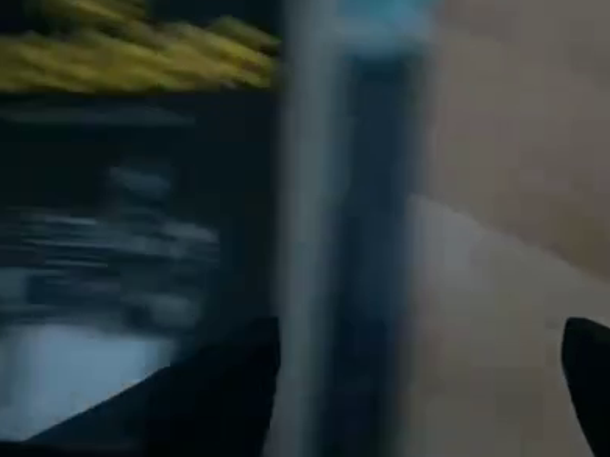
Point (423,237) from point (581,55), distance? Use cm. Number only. 5.4
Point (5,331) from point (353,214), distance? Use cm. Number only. 11.4
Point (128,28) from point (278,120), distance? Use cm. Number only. 5.4
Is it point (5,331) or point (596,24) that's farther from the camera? point (5,331)
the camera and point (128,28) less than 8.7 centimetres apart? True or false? false
